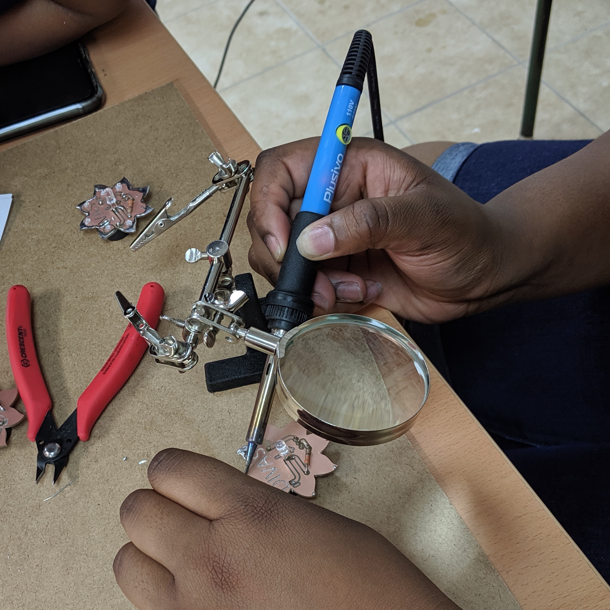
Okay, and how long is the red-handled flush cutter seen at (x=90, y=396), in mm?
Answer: Approx. 108 mm
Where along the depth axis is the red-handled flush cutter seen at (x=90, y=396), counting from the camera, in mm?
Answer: Approx. 419 mm
